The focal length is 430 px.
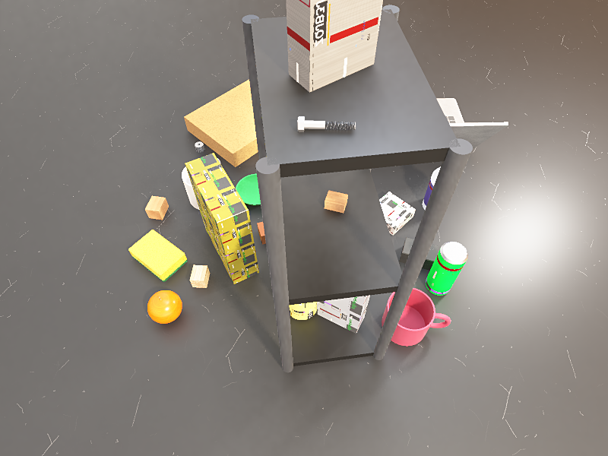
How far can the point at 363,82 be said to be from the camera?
0.449m

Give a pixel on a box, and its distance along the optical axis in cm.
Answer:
[224,216], 75.2 cm

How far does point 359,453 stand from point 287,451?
12.4 cm

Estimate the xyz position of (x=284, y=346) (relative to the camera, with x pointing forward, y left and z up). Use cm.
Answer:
(70.5, 3.2, -19.7)

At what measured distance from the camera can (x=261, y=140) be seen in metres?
0.672

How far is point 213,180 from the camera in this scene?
31.65 inches

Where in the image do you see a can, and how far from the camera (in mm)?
(446, 267), 820 mm

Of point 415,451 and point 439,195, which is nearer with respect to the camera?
point 439,195

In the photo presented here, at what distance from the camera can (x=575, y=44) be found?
1479 mm

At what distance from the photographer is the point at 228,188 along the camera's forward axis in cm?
79.2

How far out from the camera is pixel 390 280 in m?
0.609

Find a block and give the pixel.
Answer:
(156, 207)

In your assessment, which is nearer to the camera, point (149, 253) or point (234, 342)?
point (234, 342)

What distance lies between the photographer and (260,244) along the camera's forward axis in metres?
0.988

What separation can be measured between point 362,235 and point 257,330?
34.0 cm

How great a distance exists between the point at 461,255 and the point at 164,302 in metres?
0.581

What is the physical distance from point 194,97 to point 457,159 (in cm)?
109.0

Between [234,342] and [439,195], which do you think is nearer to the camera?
[439,195]

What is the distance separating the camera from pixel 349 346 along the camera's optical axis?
2.708 feet

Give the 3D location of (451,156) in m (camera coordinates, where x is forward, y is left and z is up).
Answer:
(0.393, -0.136, 0.066)
